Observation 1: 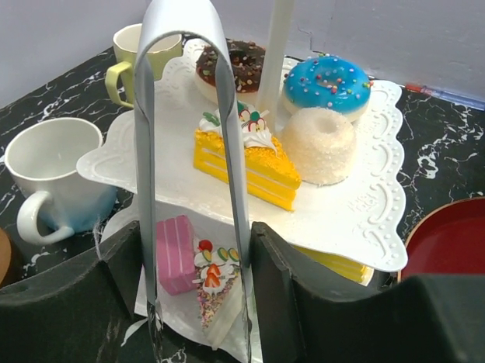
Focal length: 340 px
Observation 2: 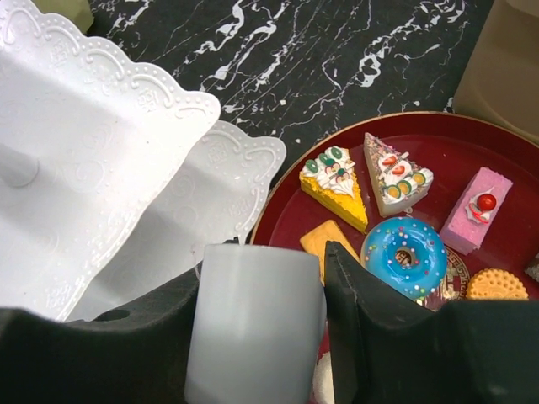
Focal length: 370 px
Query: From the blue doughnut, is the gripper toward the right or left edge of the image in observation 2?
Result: left
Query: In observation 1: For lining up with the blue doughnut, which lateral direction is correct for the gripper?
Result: right
